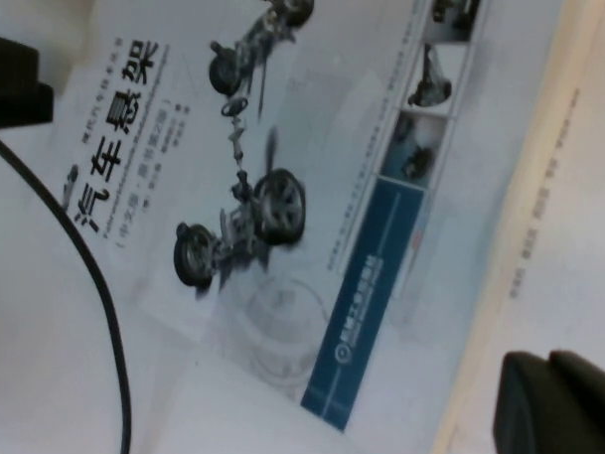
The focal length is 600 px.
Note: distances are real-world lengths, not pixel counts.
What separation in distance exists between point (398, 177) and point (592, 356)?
0.094m

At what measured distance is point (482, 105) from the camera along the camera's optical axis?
9.01 inches

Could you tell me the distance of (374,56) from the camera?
0.256m

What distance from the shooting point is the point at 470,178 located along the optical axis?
0.226 metres

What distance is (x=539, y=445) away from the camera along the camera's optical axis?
84 mm

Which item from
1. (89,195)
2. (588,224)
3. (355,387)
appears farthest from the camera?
(89,195)

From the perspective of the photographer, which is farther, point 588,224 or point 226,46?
point 226,46

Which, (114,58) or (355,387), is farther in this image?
(114,58)

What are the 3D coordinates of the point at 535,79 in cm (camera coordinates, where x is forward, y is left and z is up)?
(22.0, -8.4, 5.3)

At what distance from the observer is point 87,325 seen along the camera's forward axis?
0.348 meters

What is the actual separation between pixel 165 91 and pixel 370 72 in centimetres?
12.7

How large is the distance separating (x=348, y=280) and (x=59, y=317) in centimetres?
20.5

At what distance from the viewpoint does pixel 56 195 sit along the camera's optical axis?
0.378 meters

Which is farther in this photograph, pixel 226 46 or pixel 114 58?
pixel 114 58

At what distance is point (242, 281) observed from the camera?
278mm

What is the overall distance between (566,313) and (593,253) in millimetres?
22

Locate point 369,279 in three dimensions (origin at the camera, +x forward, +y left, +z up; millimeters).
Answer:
(241, -27, -21)

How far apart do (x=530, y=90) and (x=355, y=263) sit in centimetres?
9.2

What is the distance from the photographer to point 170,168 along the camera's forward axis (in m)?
0.318

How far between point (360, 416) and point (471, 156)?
110 mm

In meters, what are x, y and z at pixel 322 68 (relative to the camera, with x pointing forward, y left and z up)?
(0.270, -0.009, 0.071)

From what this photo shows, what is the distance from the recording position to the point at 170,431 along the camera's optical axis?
11.87 inches

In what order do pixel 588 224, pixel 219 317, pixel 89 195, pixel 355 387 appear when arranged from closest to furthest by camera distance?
pixel 588 224
pixel 355 387
pixel 219 317
pixel 89 195
